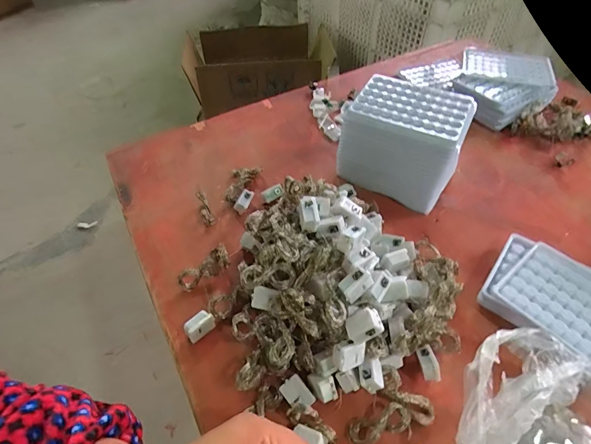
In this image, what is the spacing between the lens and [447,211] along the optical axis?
17.89 inches

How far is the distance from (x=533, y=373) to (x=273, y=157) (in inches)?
15.33

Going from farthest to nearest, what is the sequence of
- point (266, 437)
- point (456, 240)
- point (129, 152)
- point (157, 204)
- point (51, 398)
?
point (129, 152)
point (157, 204)
point (456, 240)
point (51, 398)
point (266, 437)

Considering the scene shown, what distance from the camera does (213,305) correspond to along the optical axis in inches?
14.37

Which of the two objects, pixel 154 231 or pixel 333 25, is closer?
pixel 154 231

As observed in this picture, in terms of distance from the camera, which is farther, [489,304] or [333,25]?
[333,25]

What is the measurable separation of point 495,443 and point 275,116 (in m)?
0.488

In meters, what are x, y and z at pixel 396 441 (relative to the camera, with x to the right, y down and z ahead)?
(0.082, 0.178, 0.303)

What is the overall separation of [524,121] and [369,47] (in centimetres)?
75.7

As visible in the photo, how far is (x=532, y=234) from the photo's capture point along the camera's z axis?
43.0 centimetres

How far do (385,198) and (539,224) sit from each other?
0.177 metres

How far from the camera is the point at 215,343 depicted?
35.3 centimetres

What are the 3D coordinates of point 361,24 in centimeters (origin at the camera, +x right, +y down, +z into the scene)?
(21.4, -63.7, 121.1)

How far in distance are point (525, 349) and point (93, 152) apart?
4.740 feet

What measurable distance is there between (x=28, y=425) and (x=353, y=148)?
39.0cm

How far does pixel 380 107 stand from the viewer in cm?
42.5

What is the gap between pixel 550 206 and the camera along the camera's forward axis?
45.2 cm

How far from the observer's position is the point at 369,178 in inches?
18.37

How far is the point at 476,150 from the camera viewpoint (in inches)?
20.62

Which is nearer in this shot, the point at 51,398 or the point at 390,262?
the point at 51,398

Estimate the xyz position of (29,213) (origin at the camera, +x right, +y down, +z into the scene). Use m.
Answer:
(-0.771, -0.024, 1.085)

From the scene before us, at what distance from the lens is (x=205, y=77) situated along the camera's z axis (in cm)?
114.9

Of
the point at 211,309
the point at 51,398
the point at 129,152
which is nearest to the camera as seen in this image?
the point at 51,398
